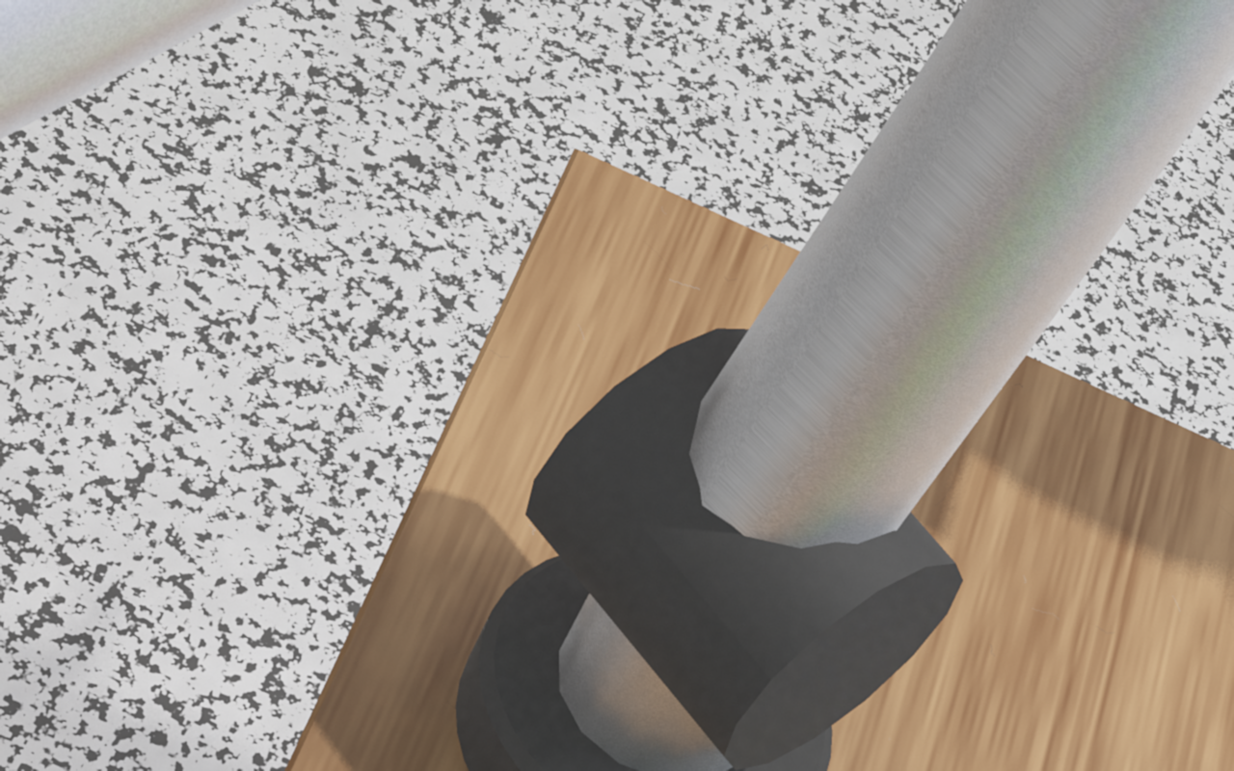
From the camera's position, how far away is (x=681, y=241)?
51.05 inches

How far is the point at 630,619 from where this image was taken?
102.8 centimetres

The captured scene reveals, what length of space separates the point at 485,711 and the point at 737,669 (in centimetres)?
11.7

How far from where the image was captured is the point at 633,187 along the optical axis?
1308mm

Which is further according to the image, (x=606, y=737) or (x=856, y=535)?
(x=606, y=737)

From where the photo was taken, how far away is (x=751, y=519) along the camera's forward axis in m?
0.997

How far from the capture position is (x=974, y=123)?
908mm

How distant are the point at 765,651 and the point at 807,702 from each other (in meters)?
0.047

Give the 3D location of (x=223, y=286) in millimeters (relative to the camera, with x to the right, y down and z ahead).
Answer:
(-263, -66, 2237)

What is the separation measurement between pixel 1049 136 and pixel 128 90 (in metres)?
1.507

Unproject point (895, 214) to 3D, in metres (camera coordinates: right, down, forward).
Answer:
(0.078, -0.048, 0.933)

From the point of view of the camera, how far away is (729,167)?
2.476m

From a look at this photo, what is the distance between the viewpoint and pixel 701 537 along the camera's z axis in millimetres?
1005

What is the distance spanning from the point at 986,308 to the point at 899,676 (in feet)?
0.924

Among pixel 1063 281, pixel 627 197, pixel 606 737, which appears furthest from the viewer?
pixel 627 197

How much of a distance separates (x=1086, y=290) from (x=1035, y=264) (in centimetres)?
160.6

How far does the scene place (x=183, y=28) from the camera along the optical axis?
518 millimetres

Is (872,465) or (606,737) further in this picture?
(606,737)

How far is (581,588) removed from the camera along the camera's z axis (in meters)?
1.121

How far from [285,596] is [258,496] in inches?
3.07

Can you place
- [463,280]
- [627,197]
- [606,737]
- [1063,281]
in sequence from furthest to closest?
[463,280] > [627,197] > [606,737] > [1063,281]

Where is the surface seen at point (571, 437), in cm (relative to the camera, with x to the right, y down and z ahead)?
(-1.4, 1.6, 102.6)

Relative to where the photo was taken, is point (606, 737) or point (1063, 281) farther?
point (606, 737)
